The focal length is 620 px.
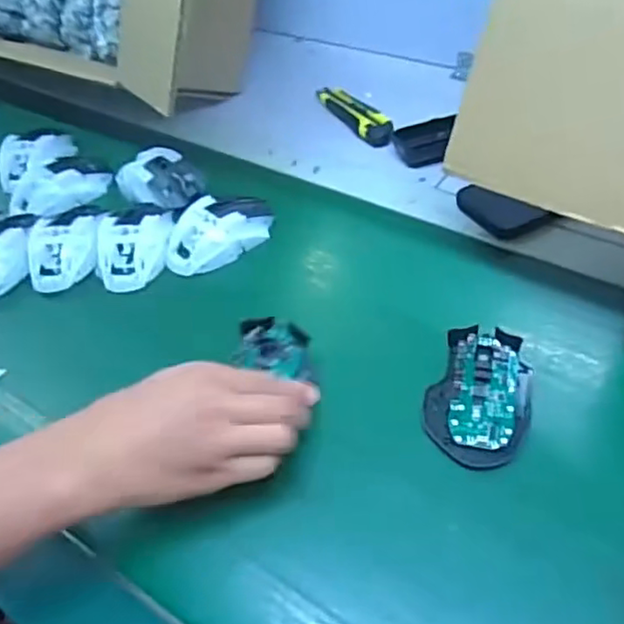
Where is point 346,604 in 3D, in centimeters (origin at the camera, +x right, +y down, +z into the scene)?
(2.1, 17.6, 37.8)

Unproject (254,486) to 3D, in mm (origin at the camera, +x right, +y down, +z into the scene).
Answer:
(-40, 123, 444)

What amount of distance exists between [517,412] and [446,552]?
114 millimetres

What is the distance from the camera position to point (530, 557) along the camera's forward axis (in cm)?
37.8

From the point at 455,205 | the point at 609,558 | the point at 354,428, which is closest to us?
the point at 609,558

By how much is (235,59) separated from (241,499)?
1.842 ft

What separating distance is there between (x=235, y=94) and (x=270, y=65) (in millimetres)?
86

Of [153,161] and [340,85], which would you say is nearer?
[153,161]

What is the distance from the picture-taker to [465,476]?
419 millimetres

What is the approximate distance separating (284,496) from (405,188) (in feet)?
1.13

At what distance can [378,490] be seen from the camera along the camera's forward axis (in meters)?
0.43

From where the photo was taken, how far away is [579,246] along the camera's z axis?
533 mm

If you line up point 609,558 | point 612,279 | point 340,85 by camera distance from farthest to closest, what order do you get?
1. point 340,85
2. point 612,279
3. point 609,558

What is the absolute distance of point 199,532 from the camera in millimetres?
423

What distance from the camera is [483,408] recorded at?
44.4 centimetres

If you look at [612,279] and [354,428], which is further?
[612,279]

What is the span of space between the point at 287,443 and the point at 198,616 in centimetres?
11.3

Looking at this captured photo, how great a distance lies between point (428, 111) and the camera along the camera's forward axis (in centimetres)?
70.7

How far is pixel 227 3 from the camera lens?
2.402 ft

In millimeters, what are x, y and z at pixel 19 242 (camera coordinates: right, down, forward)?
(-274, -66, 597)

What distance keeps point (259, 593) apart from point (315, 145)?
19.19 inches

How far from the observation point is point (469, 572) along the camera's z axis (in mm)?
379

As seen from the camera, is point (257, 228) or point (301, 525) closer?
point (301, 525)
